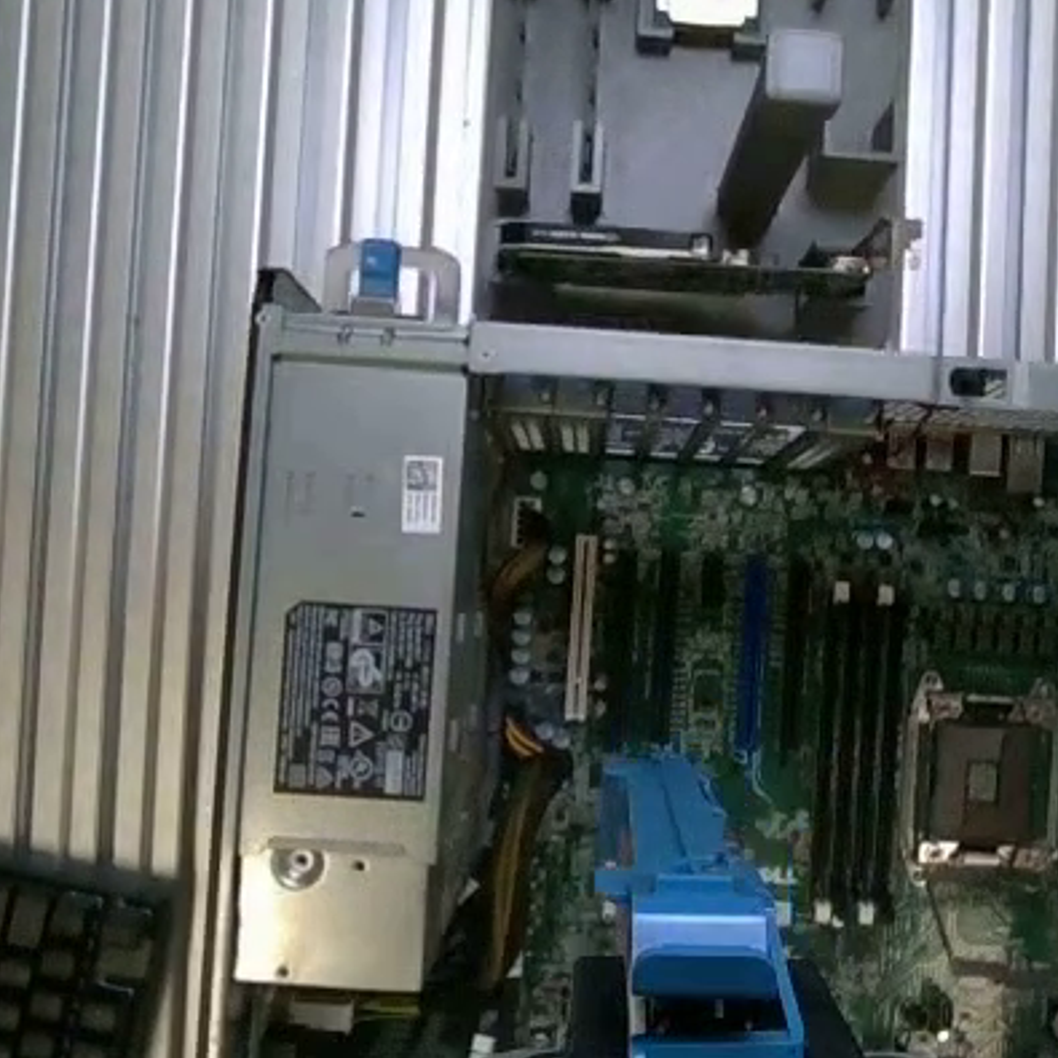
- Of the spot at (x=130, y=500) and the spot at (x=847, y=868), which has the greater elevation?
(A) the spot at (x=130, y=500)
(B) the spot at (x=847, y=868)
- B
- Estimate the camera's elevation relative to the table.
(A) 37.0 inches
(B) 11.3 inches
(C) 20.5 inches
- C
